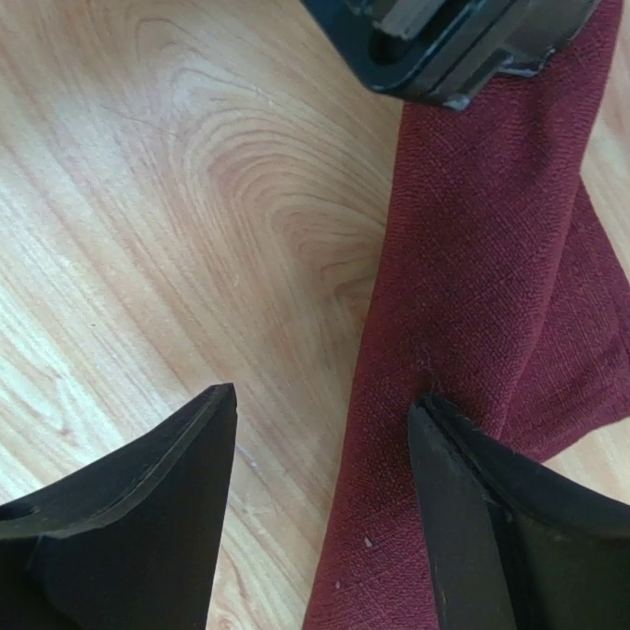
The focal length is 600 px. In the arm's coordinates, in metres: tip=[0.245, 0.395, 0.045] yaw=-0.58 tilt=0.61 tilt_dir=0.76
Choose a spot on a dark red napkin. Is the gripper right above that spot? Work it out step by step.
Dark red napkin: at (504, 321)
Going straight down, the gripper lands at: (309, 362)
Gap right in the image ≈ 0.046 m
Gap up in the image ≈ 0.018 m
Image right, in the arm's axes = (cos(yaw), sin(yaw)) = (cos(-0.58), sin(-0.58)) = (0.836, -0.548)
Image up, in the arm's axes = (-sin(yaw), cos(yaw)) = (0.548, 0.836)
Move = gap right × image right + gap up × image up = 0.046 × (0.836, -0.548) + 0.018 × (0.548, 0.836) = (0.048, -0.010) m
Target = tip + move = (0.245, 0.395) + (0.048, -0.010) = (0.293, 0.385) m
Distance to move = √(0.048² + (-0.010)²) = 0.049 m
Lined up (within 0.02 m)? 0.049 ≥ 0.02, so no
